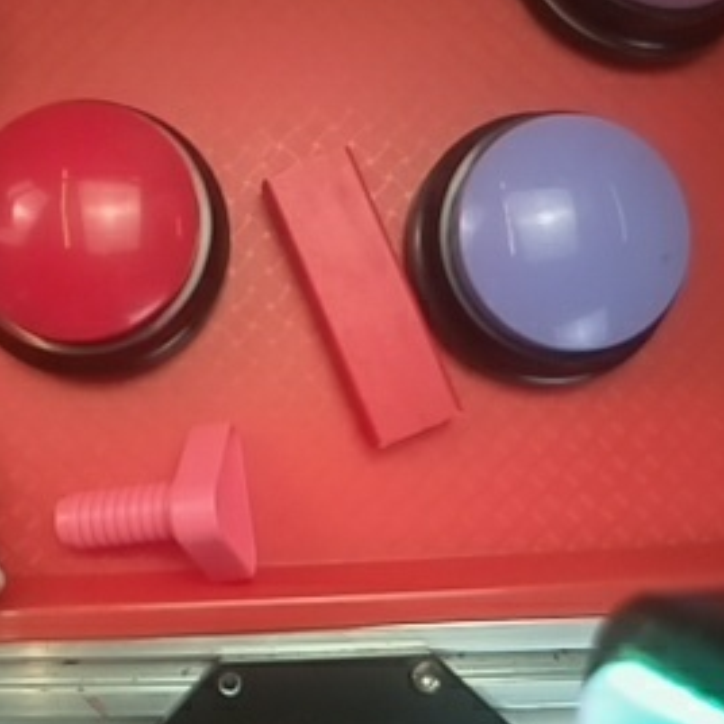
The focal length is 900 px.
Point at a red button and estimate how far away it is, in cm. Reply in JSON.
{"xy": [79, 225], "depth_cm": 25.5}
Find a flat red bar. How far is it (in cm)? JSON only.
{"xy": [360, 301], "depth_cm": 27.5}
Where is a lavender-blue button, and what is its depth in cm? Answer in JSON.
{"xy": [565, 236], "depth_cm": 25.9}
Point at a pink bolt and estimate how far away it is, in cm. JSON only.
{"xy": [166, 511], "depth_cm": 26.1}
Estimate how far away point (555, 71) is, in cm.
29.7
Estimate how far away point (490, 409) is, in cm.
29.1
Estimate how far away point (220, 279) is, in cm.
28.2
